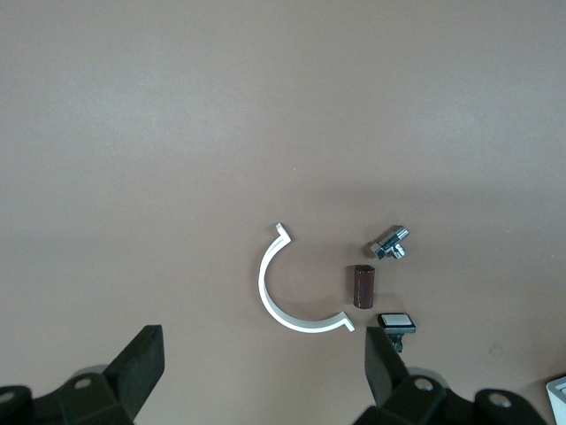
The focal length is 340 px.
spatial distance the brown block at pixel <364, 288> to the metal bolt at pixel <390, 242> (inches): 3
the small switch at pixel <395, 322> depth from viewpoint (inches): 21
sensor-to-brown block at pixel <364, 288> distance (inches): 20
